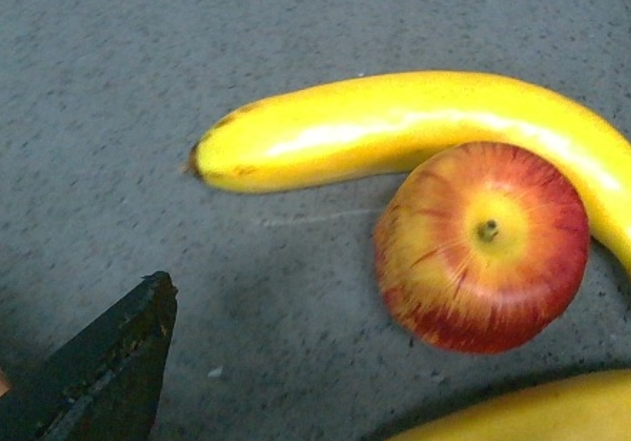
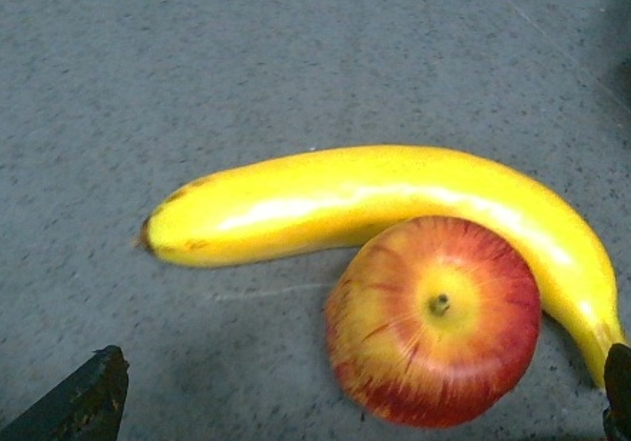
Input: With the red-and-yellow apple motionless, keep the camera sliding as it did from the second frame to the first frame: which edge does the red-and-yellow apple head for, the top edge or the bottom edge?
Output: the top edge
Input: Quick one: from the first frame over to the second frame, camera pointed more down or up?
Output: up
